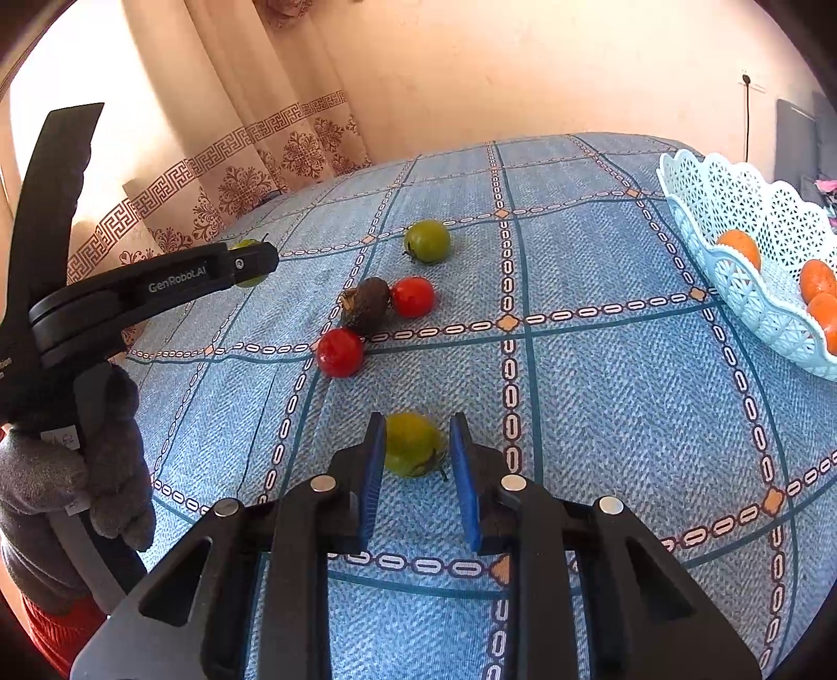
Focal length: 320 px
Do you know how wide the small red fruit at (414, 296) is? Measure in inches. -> Approximately 1.0 in.
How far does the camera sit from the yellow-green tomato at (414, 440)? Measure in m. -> Approximately 0.121 m.
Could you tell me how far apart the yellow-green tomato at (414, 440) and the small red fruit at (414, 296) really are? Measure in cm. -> Approximately 9.8 cm.
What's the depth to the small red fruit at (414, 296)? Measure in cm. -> Approximately 19.4 cm.
